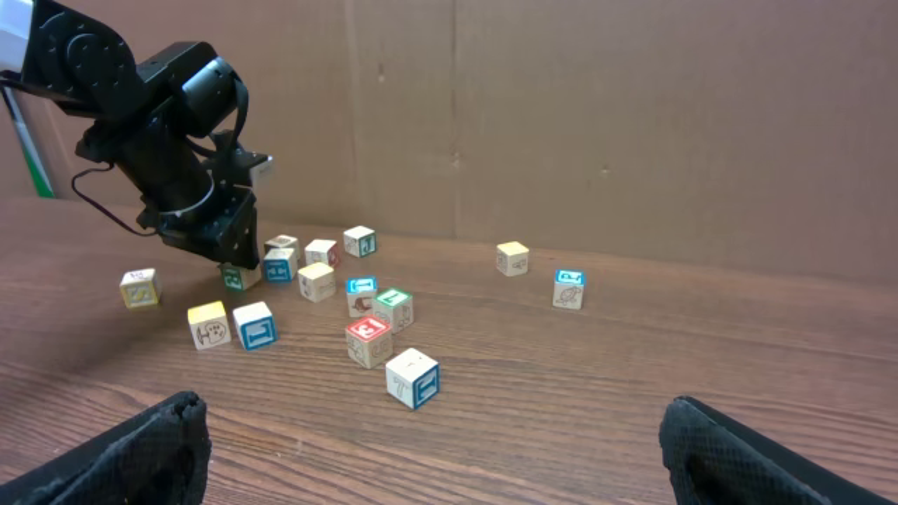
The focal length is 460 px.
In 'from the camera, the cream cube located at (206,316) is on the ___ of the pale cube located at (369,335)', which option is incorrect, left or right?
right
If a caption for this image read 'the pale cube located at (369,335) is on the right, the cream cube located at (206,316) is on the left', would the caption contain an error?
no
